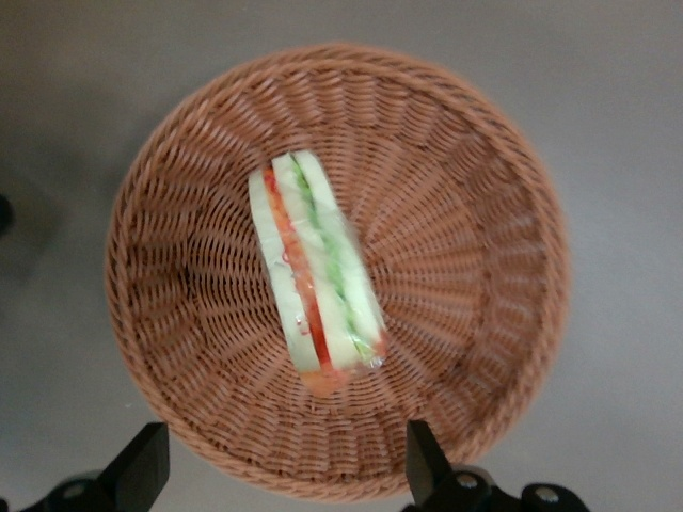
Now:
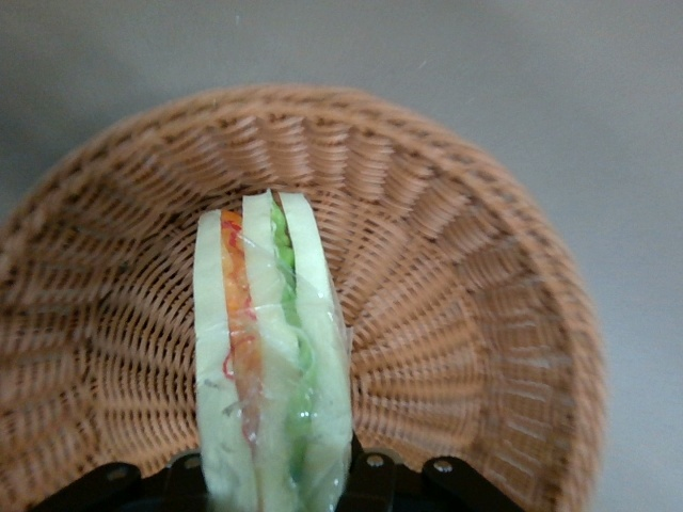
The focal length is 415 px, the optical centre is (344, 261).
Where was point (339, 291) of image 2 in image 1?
[359, 198]
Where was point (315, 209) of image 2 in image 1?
[330, 142]
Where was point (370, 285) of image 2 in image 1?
[381, 190]
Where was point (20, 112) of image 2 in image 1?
[102, 115]
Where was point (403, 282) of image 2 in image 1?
[406, 183]
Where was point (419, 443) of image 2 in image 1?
[441, 306]
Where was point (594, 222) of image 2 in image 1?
[557, 109]
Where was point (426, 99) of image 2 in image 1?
[400, 38]
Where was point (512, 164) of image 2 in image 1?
[479, 76]
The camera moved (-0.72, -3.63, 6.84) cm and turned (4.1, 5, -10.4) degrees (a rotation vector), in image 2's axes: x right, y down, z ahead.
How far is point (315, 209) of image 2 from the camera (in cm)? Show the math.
Same point in image 1: (330, 142)
Lens distortion: small
Without the rotation = (330, 142) rotated by (-4.1, -5, 10.4) degrees = (313, 169)
Parallax in y = 169 - 209 = -40 px
Pixels from centre = 169 - 261 = -92 px
Depth = (focal length * move down - pixels from centre * move ahead) / parallax = (415 * (-3.63) - (-92) * 6.84) / (-40) = (-1506.45 - (-629.28)) / (-40) = -877.17 / (-40) = 21.9 cm
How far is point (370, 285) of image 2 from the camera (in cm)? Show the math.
Same point in image 1: (381, 190)
Lens distortion: small
Without the rotation = (381, 190) rotated by (-4.1, -5, 10.4) degrees = (354, 225)
Parallax in y = 225 - 285 = -60 px
Pixels from centre = 225 - 261 = -36 px
Depth = (focal length * move down - pixels from centre * move ahead) / parallax = (415 * (-3.63) - (-36) * 6.84) / (-60) = (-1506.45 - (-246.24)) / (-60) = -1260.21 / (-60) = 21.0 cm
